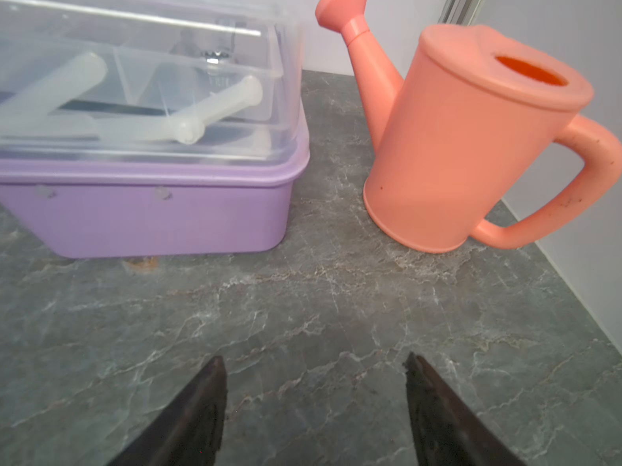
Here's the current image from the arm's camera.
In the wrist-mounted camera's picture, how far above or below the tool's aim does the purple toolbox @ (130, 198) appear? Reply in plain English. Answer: In the gripper frame, the vertical correction needed to align with the purple toolbox @ (130, 198) is 40 mm up.
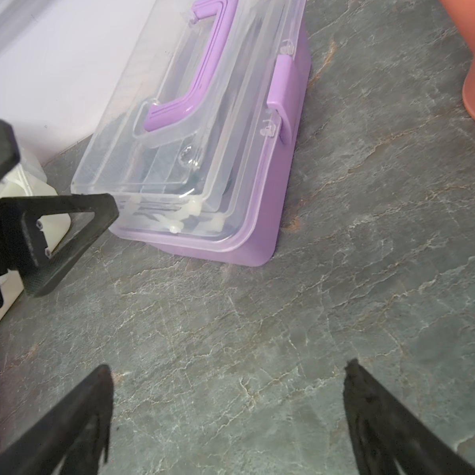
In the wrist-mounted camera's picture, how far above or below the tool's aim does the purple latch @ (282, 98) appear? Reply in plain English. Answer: In the gripper frame, the vertical correction needed to align with the purple latch @ (282, 98) is 82 mm up.
